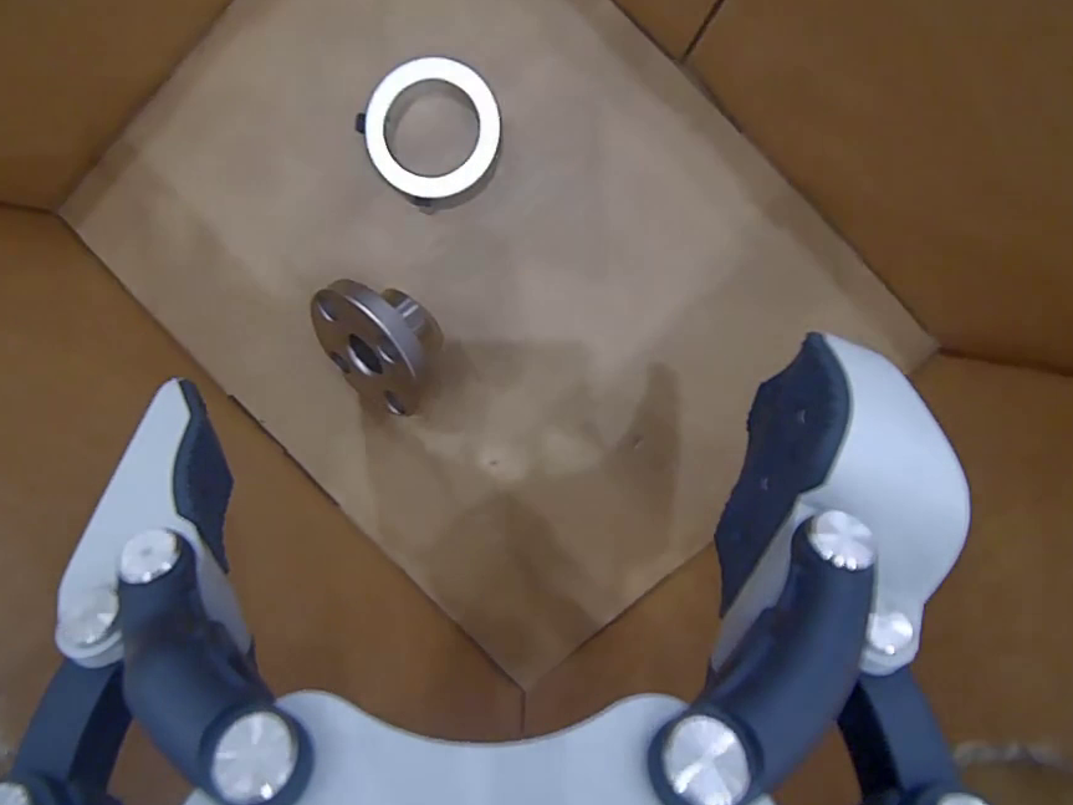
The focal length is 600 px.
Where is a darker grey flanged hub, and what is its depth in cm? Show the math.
Location: (376, 337)
Edges: (334, 284), (427, 391)
Size in pixels = sqrt((427 - 334)**2 + (391 - 284)**2) = 142 px
Real size ~ 4.8 cm
Distance from the camera = focal length * real size / size in pixels = 600 * 4.8 / 142 = 20.3 cm
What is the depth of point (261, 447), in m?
0.235
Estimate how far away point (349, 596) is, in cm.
20.9
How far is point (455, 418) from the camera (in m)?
0.236
